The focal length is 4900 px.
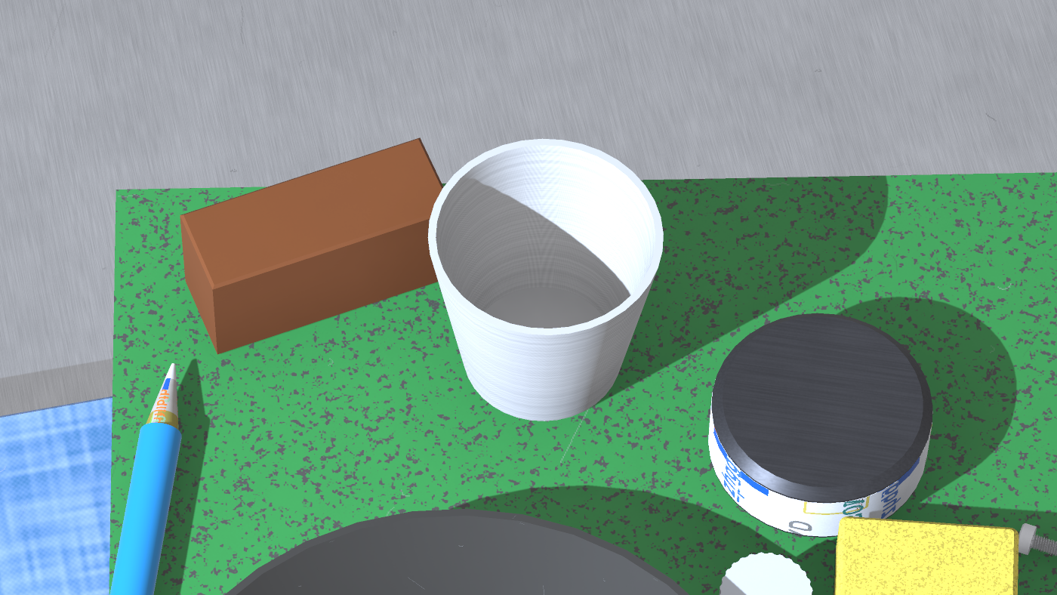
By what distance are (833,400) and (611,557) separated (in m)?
0.114

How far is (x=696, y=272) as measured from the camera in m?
1.949

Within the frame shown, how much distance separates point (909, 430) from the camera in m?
1.869

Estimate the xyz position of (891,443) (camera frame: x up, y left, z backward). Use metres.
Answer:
(-0.056, -0.138, -1.866)

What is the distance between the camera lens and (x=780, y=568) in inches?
72.59

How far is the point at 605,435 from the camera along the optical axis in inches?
75.08

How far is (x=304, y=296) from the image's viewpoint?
1.914 meters

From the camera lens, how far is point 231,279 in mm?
1885

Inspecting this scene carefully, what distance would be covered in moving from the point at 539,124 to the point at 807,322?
1096 millimetres

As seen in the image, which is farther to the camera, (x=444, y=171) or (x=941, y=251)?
(x=444, y=171)

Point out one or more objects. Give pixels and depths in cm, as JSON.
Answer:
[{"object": "block", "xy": [312, 245], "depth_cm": 189.4}, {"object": "cup", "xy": [544, 271], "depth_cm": 193.2}]

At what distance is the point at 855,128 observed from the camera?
117.40 inches

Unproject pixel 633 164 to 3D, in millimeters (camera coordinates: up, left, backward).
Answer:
(80, -64, -2965)

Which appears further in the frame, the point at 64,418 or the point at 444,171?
the point at 444,171

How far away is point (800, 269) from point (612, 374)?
99mm

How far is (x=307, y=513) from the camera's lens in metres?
1.886

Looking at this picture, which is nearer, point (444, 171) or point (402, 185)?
point (402, 185)

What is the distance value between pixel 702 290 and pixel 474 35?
1.088m
